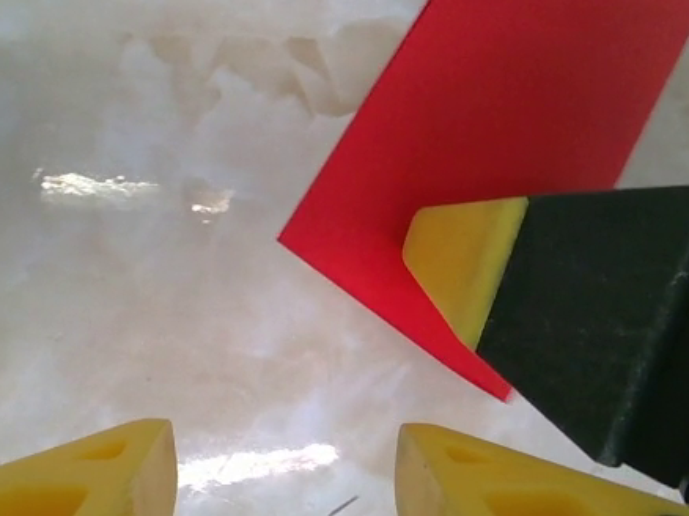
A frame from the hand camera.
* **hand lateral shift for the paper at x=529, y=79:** 3 inches to the right
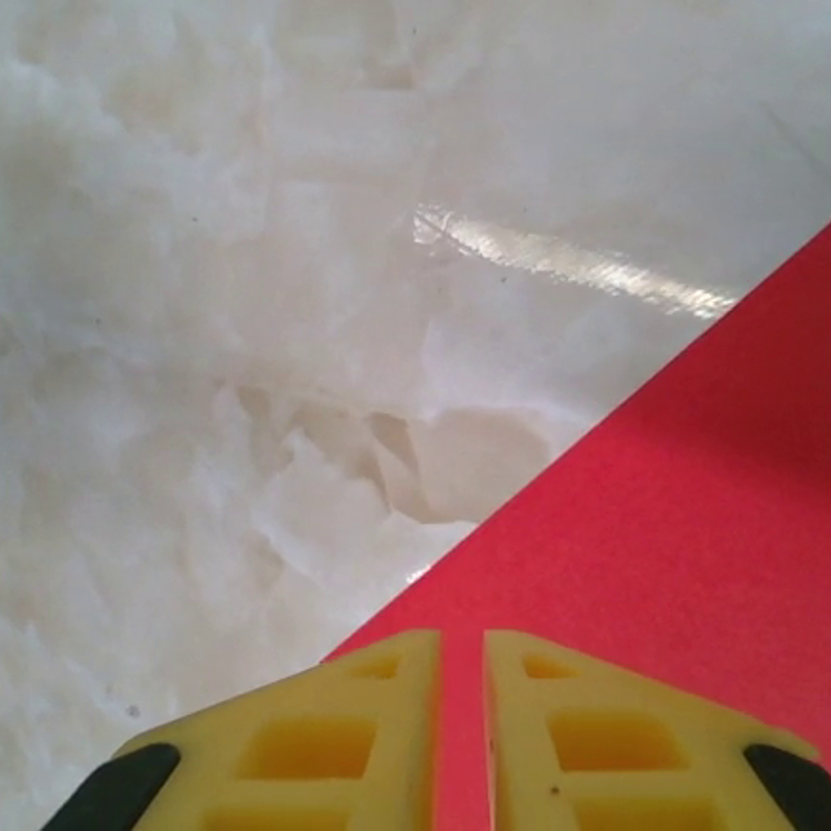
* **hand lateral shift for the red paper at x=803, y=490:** 2 inches to the right
